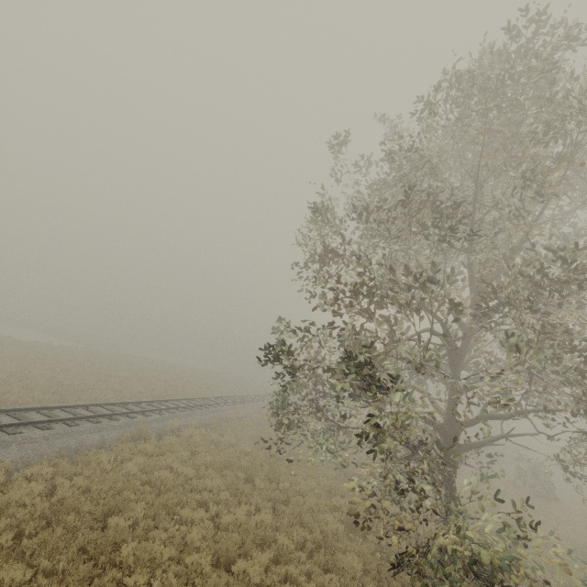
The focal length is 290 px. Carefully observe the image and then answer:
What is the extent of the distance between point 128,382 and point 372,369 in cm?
2606

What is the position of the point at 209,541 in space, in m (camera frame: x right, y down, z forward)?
(-2.19, 6.48, 7.66)

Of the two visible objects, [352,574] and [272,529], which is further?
[272,529]

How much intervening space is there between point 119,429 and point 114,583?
8893 mm

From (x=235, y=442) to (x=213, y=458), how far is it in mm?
4533

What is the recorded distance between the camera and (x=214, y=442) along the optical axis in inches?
626

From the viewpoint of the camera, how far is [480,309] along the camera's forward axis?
25.9 ft

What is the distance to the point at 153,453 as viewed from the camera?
1248 cm

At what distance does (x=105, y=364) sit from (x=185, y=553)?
31.3 metres

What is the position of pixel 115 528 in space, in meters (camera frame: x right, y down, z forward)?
(-4.06, 5.35, 6.68)

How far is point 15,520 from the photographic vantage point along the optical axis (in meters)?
6.71

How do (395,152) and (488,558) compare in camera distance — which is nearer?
(488,558)

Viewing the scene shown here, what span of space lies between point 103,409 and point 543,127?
66.3 ft

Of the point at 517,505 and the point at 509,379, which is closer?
the point at 509,379

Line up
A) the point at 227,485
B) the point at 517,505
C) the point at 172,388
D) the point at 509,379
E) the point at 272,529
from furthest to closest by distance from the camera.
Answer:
the point at 172,388 > the point at 517,505 > the point at 509,379 > the point at 227,485 > the point at 272,529

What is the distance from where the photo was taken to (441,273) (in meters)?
14.1

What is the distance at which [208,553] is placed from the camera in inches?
283

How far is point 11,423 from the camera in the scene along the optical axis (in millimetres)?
10125

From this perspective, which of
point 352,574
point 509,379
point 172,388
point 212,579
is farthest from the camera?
point 172,388

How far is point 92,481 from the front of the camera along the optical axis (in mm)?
8836

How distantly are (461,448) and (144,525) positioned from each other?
1031 centimetres
